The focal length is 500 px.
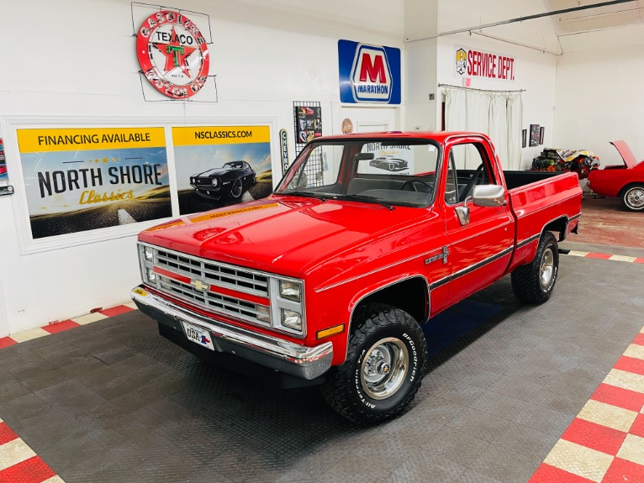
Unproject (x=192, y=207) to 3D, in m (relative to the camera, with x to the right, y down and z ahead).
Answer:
(-1.60, -0.43, 6.21)

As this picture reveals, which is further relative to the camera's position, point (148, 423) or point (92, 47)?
point (92, 47)

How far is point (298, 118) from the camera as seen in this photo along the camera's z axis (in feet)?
23.8

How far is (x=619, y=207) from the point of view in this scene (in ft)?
36.2

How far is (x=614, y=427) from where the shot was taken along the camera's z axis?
3.00 m

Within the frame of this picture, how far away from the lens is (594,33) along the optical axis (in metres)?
12.8

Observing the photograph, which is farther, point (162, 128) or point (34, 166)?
point (162, 128)

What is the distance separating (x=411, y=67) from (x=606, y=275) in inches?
205

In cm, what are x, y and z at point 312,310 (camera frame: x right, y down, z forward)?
(-5, 35, 256)

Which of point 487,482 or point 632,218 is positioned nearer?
point 487,482

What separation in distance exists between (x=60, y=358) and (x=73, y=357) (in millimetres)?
107

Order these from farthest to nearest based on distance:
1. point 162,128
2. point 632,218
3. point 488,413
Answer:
point 632,218
point 162,128
point 488,413

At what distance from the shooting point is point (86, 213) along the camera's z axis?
5.30 metres

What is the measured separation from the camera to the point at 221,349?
288 centimetres

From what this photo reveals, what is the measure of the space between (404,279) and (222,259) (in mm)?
1112

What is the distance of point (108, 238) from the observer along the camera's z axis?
5484mm

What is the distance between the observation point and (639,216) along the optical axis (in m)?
10.0

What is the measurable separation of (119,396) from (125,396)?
51mm

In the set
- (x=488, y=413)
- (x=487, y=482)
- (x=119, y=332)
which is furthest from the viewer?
(x=119, y=332)

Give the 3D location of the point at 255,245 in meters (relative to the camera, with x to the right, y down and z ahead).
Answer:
(-0.38, 0.02, 2.85)

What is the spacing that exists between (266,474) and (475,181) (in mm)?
2839

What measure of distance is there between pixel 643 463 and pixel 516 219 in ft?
6.95

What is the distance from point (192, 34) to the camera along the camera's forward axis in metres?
5.85
